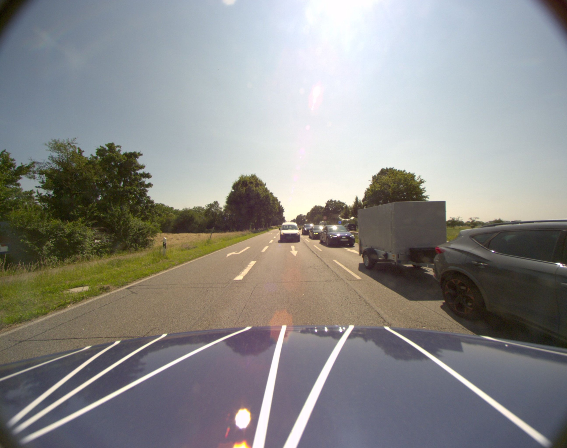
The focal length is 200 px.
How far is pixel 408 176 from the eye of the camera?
32012 millimetres

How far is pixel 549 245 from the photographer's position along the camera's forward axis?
7.45 ft

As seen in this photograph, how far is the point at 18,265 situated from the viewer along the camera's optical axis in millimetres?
10640

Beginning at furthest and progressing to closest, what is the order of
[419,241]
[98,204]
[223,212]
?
1. [223,212]
2. [98,204]
3. [419,241]

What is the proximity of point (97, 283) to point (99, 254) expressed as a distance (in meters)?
12.1

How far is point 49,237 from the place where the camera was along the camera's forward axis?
38.0ft

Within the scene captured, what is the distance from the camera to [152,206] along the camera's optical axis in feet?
73.0

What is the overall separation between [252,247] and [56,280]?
32.1 feet

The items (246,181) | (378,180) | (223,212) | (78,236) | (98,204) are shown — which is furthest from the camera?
(223,212)

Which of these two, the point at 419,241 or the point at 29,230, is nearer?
the point at 419,241

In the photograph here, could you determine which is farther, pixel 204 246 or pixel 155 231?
pixel 155 231

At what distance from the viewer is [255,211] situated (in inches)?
1723

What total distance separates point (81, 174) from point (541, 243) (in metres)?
27.8

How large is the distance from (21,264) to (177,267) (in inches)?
398

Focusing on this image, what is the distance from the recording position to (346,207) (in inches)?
2778

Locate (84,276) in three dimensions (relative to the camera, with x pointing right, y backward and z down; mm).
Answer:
(-7316, -7263, 1827)

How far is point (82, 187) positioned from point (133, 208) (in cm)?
476

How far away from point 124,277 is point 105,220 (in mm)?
15759

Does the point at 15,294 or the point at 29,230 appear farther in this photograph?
the point at 29,230

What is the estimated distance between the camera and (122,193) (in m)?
19.3

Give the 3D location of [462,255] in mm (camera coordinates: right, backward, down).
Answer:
(2909, -3254, 480)

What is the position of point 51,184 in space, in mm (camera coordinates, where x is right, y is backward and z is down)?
(-18292, -15589, -3261)

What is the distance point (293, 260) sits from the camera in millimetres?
9373
